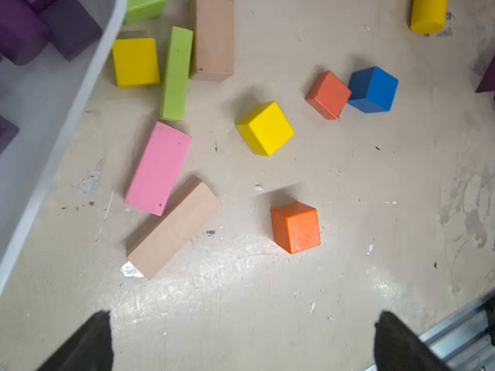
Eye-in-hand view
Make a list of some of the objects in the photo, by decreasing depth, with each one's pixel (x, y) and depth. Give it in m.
- orange cube: [328, 95]; 0.274 m
- blue cube: [373, 89]; 0.273 m
- orange cube: [296, 229]; 0.252 m
- yellow block: [266, 129]; 0.240 m
- wooden block: [149, 254]; 0.229 m
- pink block: [158, 170]; 0.229 m
- yellow block: [136, 62]; 0.220 m
- green block: [175, 84]; 0.217 m

